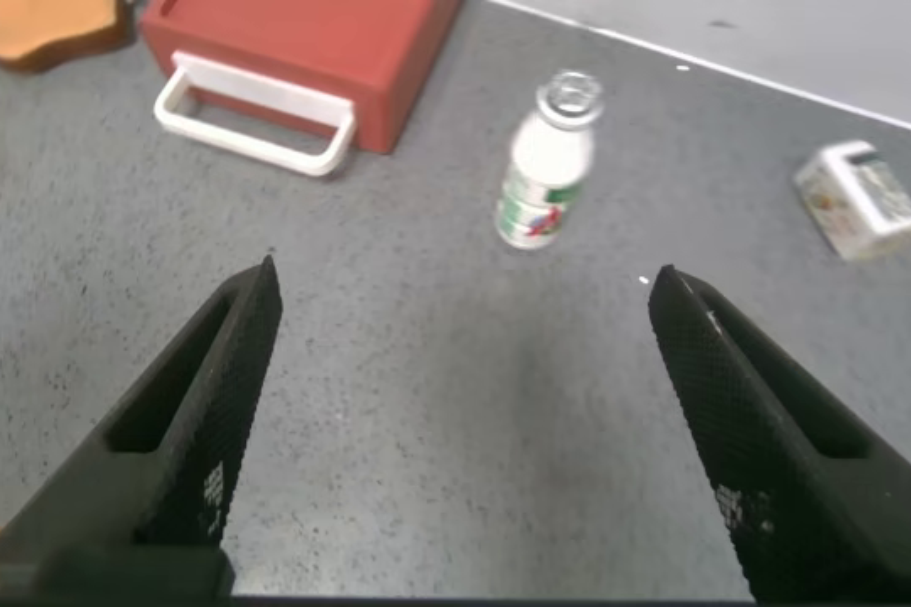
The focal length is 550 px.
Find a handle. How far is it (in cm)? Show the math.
Location: (208, 75)
Opposite edges: (164, 89), (349, 143)
Apparent span = √((349 − 164)² + (143 − 89)²) = 193 px
Real span ≈ 15.2 cm
Distance from the camera = focal length × real span / apparent span = 550 × 15.2 / 193 = 43.3 cm
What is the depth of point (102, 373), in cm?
38.1
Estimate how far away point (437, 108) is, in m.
0.47
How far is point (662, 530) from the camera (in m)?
0.34
